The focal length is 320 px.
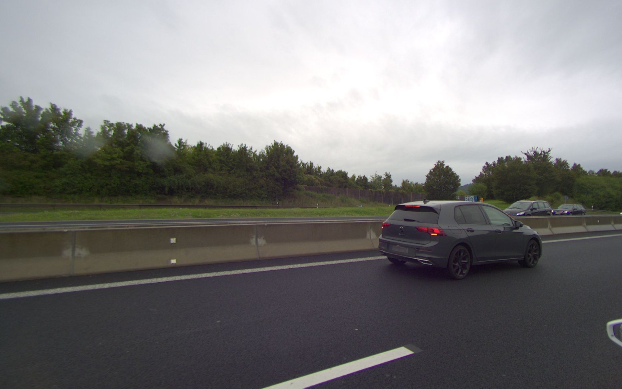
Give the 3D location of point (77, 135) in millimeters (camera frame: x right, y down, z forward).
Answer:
(-30620, -7668, 41333)

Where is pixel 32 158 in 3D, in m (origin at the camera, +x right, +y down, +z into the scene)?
(-31.58, -4.17, 35.90)

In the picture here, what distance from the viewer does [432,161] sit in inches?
2265

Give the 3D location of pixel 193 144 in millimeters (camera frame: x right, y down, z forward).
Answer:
(-19277, -8066, 51337)

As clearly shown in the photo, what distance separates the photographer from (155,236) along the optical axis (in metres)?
6.52

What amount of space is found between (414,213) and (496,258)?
2.47 metres

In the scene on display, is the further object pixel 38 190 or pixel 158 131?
pixel 158 131

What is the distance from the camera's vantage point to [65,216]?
1885cm

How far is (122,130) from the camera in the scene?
42.2 meters

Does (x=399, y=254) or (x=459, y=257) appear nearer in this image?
(x=399, y=254)

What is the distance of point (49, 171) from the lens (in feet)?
122

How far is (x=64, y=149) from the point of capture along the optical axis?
40188mm

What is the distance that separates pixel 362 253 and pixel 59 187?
43.3m

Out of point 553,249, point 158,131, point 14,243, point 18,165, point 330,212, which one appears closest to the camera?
point 14,243

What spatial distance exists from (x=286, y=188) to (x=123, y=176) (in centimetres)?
2659

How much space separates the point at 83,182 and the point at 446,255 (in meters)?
44.4

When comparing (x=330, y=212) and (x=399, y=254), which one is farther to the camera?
(x=330, y=212)

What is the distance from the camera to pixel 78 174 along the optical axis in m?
38.4

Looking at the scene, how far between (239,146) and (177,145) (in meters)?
10.4

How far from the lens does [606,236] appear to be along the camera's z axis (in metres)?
13.6

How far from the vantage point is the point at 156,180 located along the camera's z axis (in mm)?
43956

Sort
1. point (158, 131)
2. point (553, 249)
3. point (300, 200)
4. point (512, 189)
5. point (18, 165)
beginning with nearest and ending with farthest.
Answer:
point (553, 249) < point (18, 165) < point (158, 131) < point (512, 189) < point (300, 200)

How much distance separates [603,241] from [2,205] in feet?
153
